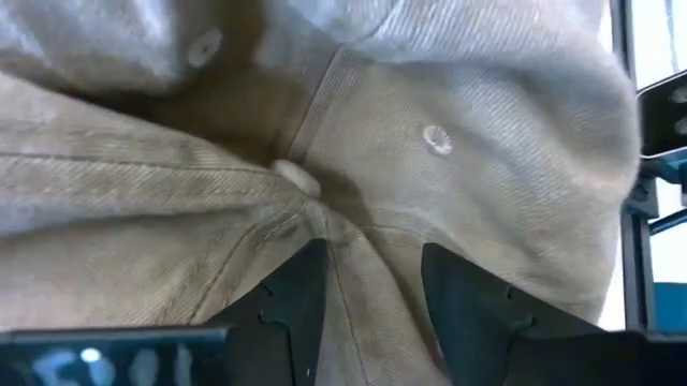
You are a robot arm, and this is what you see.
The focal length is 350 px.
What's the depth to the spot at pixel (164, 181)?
Approximately 10.2 centimeters.
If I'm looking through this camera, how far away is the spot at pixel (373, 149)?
The camera is 12.9 centimeters from the spot at pixel (373, 149).
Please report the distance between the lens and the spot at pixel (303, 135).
It's roughly 13.4 centimeters from the lens.
